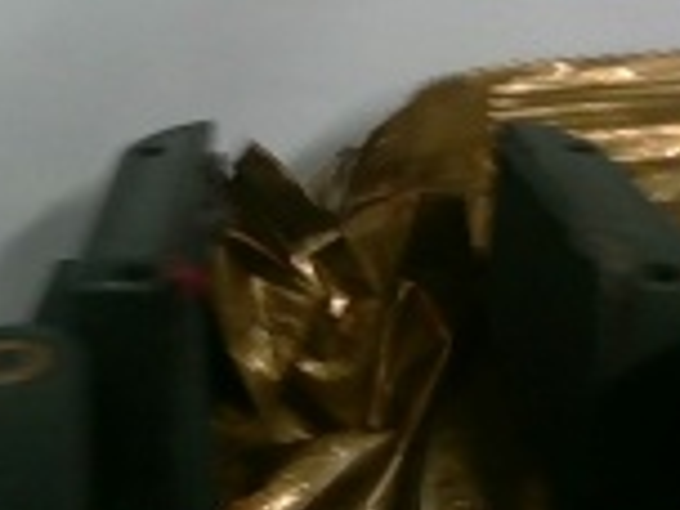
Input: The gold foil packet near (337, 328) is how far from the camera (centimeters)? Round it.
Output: Approximately 9 centimeters
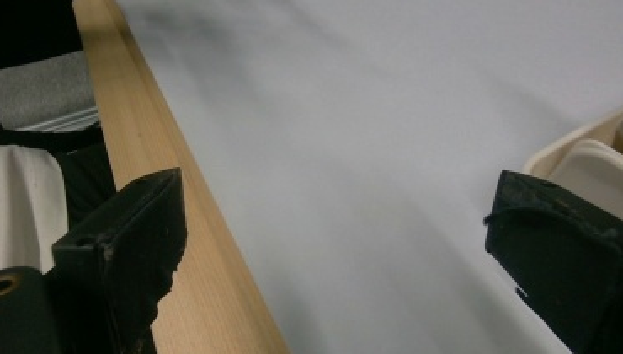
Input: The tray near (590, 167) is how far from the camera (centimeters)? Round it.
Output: Approximately 12 centimeters
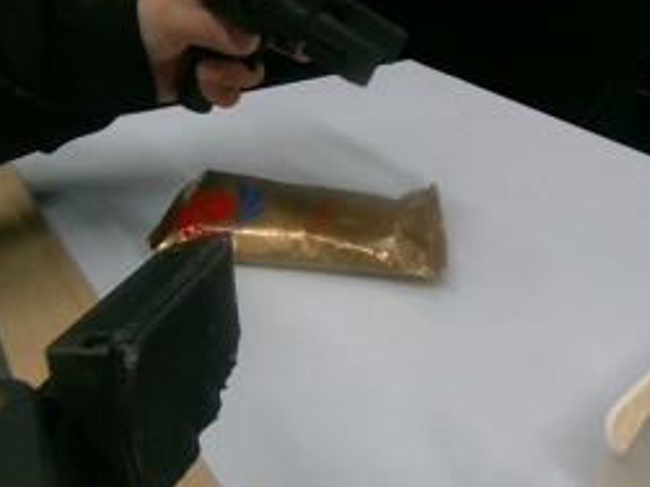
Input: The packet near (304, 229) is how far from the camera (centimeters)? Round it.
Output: Approximately 38 centimeters
